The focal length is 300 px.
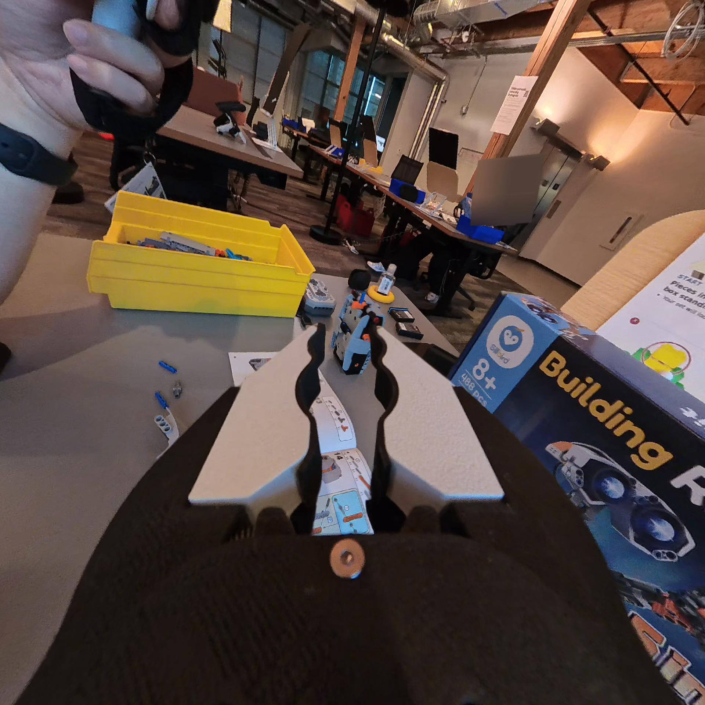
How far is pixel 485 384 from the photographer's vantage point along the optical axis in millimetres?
278

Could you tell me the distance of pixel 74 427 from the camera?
27.4 cm

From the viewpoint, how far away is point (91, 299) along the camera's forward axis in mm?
410

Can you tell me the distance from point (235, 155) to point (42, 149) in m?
1.402

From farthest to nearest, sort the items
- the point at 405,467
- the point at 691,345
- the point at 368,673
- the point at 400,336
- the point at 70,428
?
the point at 400,336 > the point at 70,428 > the point at 691,345 > the point at 405,467 > the point at 368,673

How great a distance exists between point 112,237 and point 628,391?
65.6 cm

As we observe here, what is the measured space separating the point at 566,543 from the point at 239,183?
4.540 meters

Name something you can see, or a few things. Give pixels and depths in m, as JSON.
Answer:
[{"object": "open instruction booklet", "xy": [335, 419], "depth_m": 0.359}, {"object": "kit box", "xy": [595, 438], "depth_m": 0.198}, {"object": "yellow bin", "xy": [191, 282], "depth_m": 0.423}, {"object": "grey table", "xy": [76, 419], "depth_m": 0.279}]

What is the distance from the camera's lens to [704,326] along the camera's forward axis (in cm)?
24.8

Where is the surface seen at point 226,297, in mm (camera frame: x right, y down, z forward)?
(-197, -86, 462)

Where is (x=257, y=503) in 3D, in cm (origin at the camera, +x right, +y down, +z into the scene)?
(-2.0, 3.2, 6.3)

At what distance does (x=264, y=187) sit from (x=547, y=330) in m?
5.081

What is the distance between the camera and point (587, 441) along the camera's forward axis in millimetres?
202

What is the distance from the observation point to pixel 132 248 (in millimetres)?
364

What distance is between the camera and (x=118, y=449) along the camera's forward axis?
0.270 meters

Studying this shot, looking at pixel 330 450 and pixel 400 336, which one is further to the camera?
pixel 400 336

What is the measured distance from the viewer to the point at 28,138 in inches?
7.92

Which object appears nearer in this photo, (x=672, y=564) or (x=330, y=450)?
(x=672, y=564)
